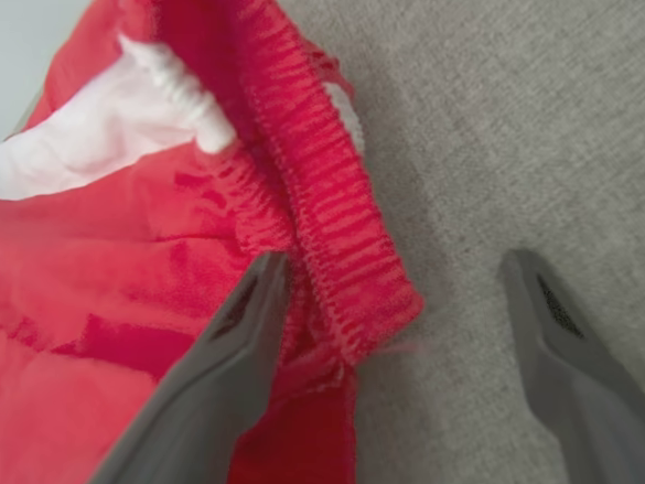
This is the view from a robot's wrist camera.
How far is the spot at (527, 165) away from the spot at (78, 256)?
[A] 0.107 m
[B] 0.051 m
A
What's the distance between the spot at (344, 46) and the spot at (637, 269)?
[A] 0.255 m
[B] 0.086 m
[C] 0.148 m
B
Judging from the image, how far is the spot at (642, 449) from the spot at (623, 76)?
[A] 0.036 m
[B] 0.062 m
B
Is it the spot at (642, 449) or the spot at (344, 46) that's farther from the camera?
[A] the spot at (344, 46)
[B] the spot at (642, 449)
A
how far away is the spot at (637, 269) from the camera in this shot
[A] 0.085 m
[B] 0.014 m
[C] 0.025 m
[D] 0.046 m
A
